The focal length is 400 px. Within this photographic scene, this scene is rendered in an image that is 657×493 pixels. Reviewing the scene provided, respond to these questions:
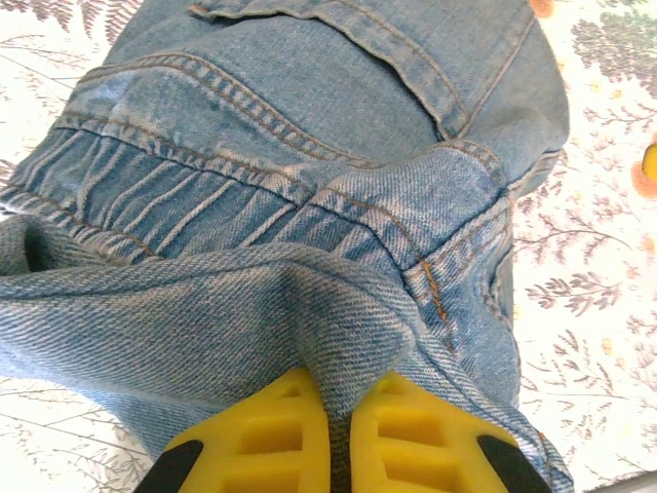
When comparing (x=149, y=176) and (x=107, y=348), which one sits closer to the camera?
(x=107, y=348)

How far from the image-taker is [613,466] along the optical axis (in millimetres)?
319

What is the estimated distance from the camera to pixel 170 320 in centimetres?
8.5

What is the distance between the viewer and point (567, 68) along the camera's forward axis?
0.389 metres

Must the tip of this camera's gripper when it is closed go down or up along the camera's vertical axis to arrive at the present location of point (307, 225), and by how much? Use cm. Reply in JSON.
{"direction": "up", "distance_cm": 4.1}

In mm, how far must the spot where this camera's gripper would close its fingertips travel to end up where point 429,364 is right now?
22

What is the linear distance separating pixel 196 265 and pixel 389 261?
4.9 cm

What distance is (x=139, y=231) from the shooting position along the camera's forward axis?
12.7cm

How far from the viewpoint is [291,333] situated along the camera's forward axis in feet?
0.295

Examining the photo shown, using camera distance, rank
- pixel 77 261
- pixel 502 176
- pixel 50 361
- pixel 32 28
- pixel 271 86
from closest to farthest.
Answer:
pixel 50 361
pixel 77 261
pixel 502 176
pixel 271 86
pixel 32 28

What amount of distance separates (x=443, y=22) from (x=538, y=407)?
0.281 meters

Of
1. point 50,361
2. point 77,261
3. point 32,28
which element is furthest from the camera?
point 32,28

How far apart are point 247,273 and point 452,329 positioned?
0.062 meters

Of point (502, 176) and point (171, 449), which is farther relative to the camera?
point (502, 176)

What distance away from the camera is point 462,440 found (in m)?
0.062

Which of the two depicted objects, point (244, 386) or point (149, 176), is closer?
point (244, 386)

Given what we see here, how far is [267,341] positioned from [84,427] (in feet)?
0.627

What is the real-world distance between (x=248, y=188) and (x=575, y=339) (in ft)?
1.046

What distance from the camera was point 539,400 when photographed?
1.014 ft

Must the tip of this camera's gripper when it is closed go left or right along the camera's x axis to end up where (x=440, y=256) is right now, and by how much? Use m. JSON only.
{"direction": "right", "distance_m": 0.028}

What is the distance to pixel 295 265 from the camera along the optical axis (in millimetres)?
86

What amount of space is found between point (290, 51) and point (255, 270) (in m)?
0.120

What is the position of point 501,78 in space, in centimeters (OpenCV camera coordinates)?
(8.4, -8.4, 19.8)

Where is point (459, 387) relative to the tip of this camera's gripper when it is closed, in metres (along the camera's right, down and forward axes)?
(0.029, -0.001, 0.002)

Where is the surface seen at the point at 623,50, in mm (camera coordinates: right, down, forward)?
(310, -209, 421)

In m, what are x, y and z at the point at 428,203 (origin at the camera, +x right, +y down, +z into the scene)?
(0.028, -0.012, 0.114)

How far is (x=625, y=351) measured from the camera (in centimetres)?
34.5
